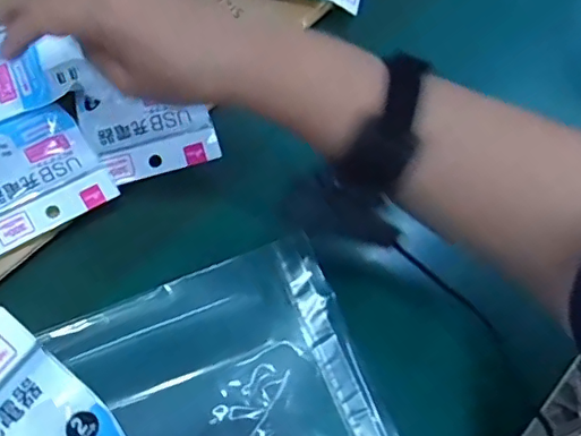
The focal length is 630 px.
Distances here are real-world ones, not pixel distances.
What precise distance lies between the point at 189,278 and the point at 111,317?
2.26 inches

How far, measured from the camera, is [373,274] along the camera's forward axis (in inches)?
17.59

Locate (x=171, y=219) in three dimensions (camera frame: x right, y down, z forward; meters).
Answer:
(-0.088, 0.001, 0.455)

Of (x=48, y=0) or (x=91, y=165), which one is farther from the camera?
(x=91, y=165)

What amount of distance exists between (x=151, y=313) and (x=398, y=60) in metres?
0.212

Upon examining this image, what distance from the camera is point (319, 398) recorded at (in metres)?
0.409

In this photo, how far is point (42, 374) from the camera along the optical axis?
28.3 centimetres

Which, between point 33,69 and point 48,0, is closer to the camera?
point 48,0

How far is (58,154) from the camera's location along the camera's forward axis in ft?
1.418

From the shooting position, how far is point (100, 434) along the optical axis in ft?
0.931

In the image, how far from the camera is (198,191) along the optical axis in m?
0.457

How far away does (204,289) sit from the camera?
41.4cm

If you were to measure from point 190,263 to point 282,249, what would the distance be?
0.226ft

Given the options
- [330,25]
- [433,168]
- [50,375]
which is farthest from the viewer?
[330,25]

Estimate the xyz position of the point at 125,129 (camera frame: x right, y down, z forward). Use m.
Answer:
(-0.123, -0.065, 0.453)

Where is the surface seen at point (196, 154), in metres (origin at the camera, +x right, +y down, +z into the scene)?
(-0.070, -0.046, 0.455)

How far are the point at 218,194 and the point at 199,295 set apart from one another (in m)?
0.082

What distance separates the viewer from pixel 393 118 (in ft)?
1.113

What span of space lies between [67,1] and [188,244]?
198 mm

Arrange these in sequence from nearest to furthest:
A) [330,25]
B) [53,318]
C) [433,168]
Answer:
[433,168] < [53,318] < [330,25]

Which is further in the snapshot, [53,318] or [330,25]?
[330,25]

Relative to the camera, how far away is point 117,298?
0.439m

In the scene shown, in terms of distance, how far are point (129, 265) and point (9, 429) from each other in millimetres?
187
